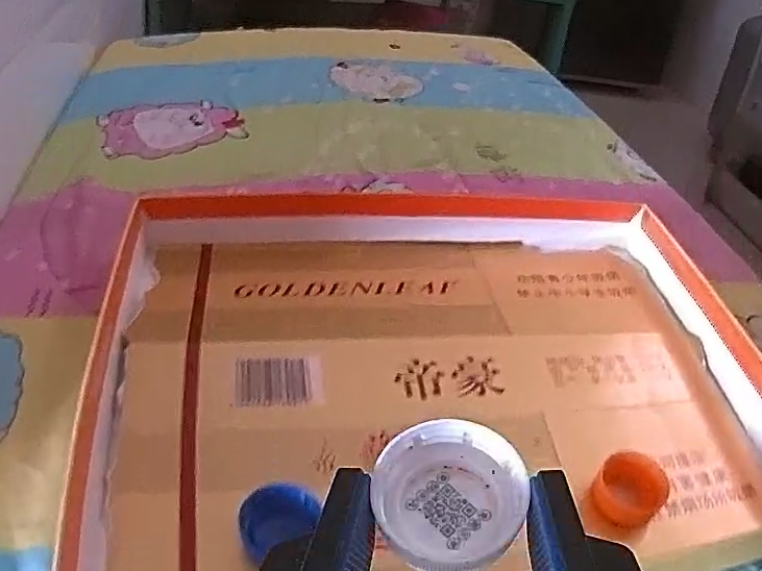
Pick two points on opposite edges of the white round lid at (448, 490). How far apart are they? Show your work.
Real span ≈ 3.1 cm
Opposite edges: (416, 425), (486, 565)
Span in the image = √((486 - 416)² + (565 - 425)²) = 157 px
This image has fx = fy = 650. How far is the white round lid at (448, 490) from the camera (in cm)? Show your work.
Depth = focal length · real span / span in the image = 650 · 3.1 / 157 = 12.8 cm
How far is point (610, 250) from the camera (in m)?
0.393
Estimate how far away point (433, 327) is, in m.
0.307
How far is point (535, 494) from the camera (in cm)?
11.7
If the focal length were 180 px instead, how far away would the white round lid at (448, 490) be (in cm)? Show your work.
Depth = focal length · real span / span in the image = 180 · 3.1 / 157 = 3.6 cm
